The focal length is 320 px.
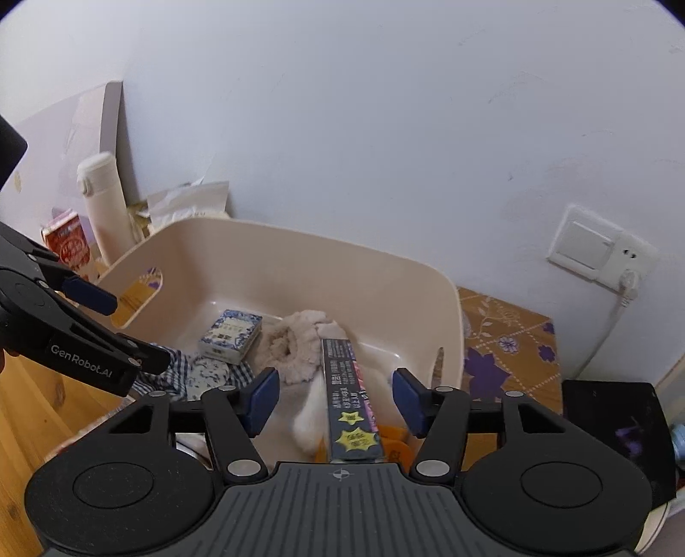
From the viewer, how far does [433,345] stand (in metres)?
0.271

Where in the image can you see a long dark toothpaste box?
(349,403)

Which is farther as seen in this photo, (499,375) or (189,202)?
(189,202)

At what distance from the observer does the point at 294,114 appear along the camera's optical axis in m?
0.377

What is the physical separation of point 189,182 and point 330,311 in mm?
385

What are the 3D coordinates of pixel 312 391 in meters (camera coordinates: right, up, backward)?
(-0.023, -0.075, -0.262)

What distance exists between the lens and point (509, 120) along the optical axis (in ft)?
0.946

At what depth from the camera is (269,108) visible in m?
0.381

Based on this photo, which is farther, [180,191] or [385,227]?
[385,227]

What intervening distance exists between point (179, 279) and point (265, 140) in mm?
237

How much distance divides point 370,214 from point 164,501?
1.389 feet

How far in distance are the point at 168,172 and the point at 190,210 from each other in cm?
21.4

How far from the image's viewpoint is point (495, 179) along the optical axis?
0.338m

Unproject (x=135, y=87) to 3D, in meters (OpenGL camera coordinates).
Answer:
(-0.388, 0.405, -0.412)

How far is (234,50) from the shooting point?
1.099ft

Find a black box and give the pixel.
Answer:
(617,429)

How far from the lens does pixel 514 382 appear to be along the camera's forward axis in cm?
32.5

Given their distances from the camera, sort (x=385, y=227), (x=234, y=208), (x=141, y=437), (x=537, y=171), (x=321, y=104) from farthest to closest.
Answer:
1. (x=234, y=208)
2. (x=385, y=227)
3. (x=321, y=104)
4. (x=537, y=171)
5. (x=141, y=437)

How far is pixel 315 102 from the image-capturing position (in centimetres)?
35.7
